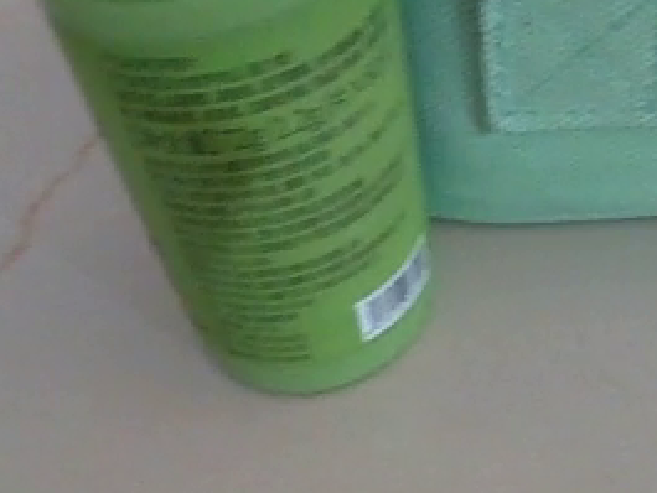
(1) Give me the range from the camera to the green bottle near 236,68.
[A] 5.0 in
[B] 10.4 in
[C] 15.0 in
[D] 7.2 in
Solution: A
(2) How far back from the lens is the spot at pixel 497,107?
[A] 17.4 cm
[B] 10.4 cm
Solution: A
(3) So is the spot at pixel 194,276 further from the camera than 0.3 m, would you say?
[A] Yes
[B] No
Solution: B
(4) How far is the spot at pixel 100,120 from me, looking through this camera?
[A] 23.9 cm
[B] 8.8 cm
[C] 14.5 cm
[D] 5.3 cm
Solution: C
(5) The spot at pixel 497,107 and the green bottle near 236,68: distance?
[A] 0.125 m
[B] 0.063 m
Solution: B
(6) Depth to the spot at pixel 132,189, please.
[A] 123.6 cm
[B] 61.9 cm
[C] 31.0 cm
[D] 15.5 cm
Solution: D
